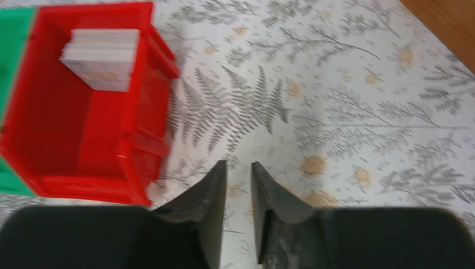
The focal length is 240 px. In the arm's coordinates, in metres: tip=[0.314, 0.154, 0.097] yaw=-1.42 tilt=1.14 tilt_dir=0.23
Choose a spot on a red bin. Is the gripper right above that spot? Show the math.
Red bin: at (84, 148)
Spot straight below the gripper: (256, 179)
Offset right in the image ≈ -0.195 m
Offset up in the image ≈ 0.037 m
Image right, in the arm's axes = (cos(yaw), sin(yaw)) = (cos(-1.42), sin(-1.42)) = (0.150, -0.989)
Image up, in the arm's axes = (-sin(yaw), cos(yaw)) = (0.989, 0.150)
Move = offset right * image right + offset up * image up = -0.195 * (0.150, -0.989) + 0.037 * (0.989, 0.150) = (0.007, 0.198) m
Target = tip + move = (0.314, 0.154) + (0.007, 0.198) = (0.321, 0.352) m
Length of the move = sqrt(0.007^2 + 0.198^2) = 0.198 m
Lined up (within 0.02 m)? 0.198 >= 0.02, so no
